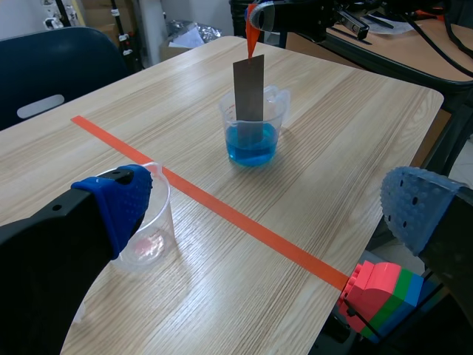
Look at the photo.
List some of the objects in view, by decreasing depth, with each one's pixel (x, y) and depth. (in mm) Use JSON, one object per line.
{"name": "cardboard box", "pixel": [166, 52], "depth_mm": 2158}
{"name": "dark blue chair", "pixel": [70, 63], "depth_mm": 729}
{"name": "clear plastic cup", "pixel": [250, 143], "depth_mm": 407}
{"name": "clear plastic cup", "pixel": [154, 238], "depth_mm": 286}
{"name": "colorful toy block", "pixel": [383, 294], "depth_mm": 255}

